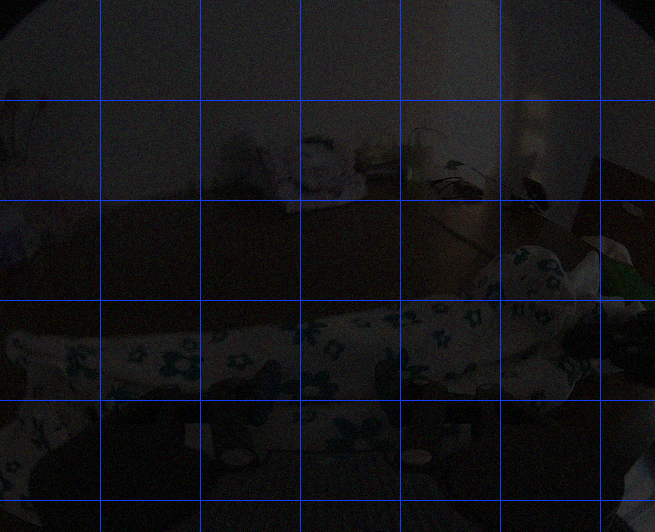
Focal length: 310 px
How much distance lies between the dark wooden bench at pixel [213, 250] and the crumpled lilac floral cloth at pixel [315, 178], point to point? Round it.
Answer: 24 cm
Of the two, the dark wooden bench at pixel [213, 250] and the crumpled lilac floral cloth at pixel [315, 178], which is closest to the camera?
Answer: The dark wooden bench
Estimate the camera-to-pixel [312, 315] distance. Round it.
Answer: 24 cm
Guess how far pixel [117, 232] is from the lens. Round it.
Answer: 45 cm
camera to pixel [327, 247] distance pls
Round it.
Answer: 35 cm
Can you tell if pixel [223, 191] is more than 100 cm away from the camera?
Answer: No
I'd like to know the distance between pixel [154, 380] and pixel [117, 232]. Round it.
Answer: 46 cm
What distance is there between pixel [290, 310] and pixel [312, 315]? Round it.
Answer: 2 cm
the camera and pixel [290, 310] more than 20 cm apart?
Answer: Yes
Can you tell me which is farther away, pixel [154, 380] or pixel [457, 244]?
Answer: Pixel [457, 244]
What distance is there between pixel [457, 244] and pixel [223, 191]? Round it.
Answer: 50 cm
